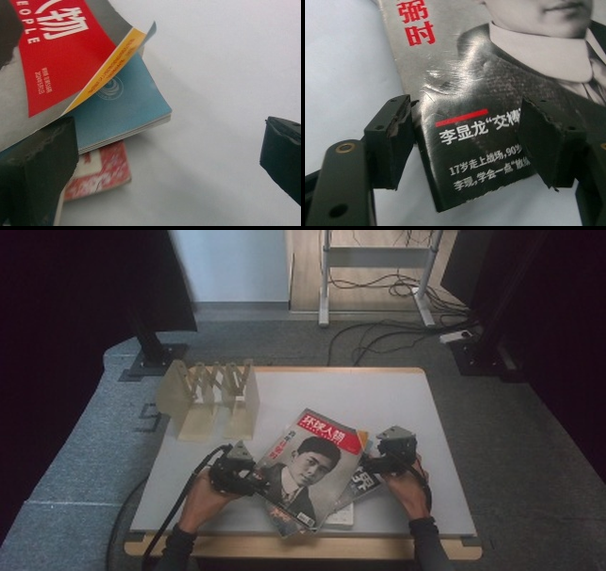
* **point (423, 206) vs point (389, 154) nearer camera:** point (389, 154)
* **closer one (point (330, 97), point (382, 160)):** point (382, 160)
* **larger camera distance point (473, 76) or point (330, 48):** point (330, 48)
